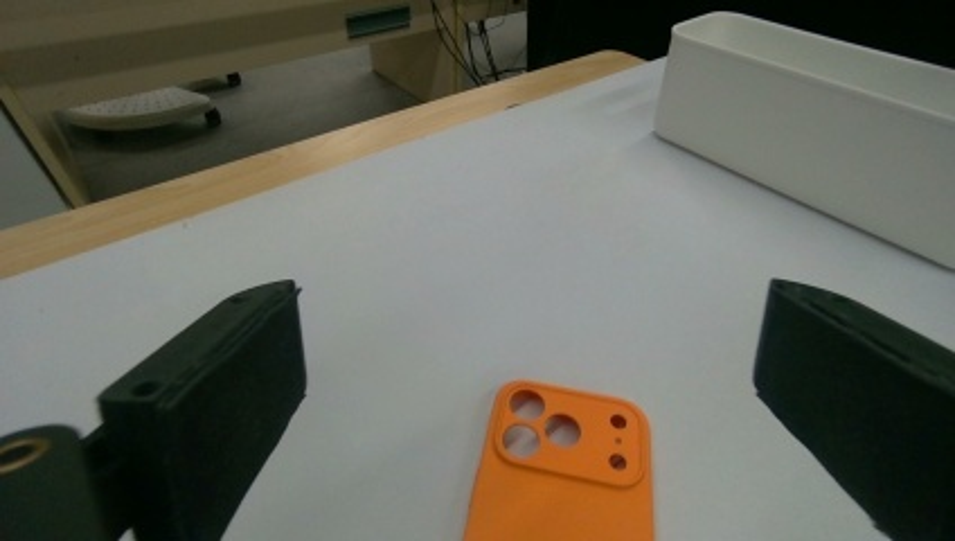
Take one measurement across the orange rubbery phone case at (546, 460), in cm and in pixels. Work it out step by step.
Physical size ≈ 7.5 cm
Endpoints: (480, 460), (649, 460)
Size in pixels = 649 - 480 = 169 px
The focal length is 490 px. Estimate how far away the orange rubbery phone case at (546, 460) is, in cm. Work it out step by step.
Depth = focal length · physical size / size in pixels = 490 · 7.5 / 169 = 21.7 cm
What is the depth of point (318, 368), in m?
0.26
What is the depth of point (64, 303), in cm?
29.2
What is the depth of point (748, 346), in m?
0.28
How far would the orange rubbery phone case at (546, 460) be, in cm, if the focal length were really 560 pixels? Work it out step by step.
Depth = focal length · physical size / size in pixels = 560 · 7.5 / 169 = 24.9 cm
